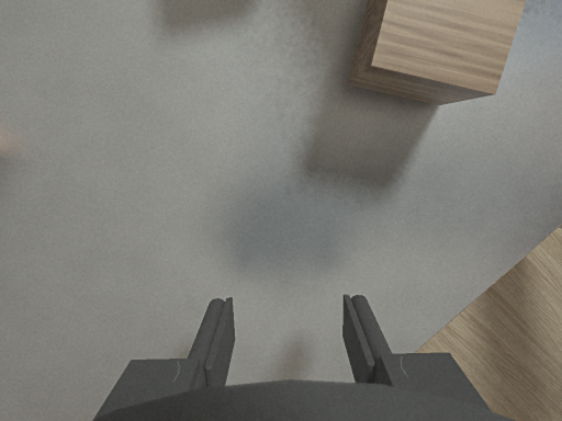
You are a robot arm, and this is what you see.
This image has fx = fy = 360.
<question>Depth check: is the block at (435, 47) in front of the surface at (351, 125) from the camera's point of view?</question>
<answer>yes</answer>
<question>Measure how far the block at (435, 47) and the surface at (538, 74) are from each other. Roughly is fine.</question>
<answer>6 centimetres</answer>
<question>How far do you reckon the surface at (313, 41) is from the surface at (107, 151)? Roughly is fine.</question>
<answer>9 centimetres</answer>
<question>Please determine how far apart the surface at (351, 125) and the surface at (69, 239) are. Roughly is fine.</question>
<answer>12 centimetres</answer>
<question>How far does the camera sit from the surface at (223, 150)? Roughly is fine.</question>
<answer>13 centimetres</answer>
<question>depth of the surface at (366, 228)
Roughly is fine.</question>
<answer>14 centimetres</answer>
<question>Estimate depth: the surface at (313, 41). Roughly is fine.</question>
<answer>13 centimetres</answer>
